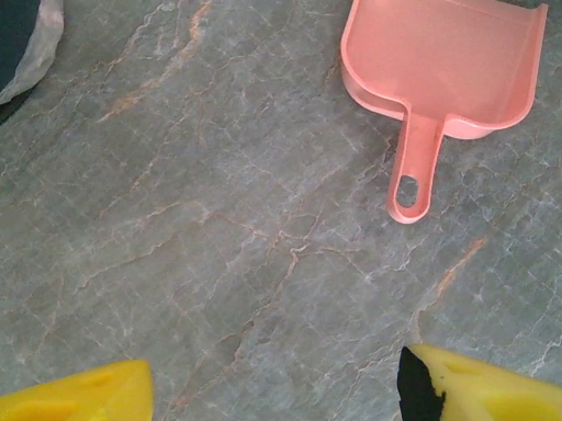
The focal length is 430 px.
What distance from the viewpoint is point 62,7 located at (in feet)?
0.999

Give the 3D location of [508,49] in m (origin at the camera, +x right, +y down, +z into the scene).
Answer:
(0.174, -0.123, 0.331)

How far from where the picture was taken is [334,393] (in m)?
0.286

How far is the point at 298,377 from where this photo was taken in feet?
0.938

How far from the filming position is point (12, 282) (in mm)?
284

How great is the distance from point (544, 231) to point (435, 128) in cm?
11.2

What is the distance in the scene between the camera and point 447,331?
0.297m

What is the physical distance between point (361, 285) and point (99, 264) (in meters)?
0.179

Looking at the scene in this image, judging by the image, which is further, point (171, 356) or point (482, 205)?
point (482, 205)

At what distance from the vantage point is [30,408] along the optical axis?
0.069m

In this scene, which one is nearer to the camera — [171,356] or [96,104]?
[171,356]

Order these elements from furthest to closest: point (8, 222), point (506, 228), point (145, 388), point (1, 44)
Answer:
point (506, 228)
point (8, 222)
point (1, 44)
point (145, 388)

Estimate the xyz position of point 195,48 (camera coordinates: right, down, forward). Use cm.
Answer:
(-6.3, -12.0, 31.7)

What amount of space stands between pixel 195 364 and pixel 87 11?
268 millimetres

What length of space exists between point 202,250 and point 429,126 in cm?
17.5

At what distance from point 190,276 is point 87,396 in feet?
0.726

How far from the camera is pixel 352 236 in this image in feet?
0.995

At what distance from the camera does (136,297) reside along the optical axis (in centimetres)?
28.7

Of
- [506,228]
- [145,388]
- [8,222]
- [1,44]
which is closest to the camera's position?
[145,388]

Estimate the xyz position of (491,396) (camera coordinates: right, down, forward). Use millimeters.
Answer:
(34, 30, 69)

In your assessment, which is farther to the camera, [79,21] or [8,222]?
[79,21]

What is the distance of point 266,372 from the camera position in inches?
11.23

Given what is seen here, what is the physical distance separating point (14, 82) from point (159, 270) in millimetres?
162
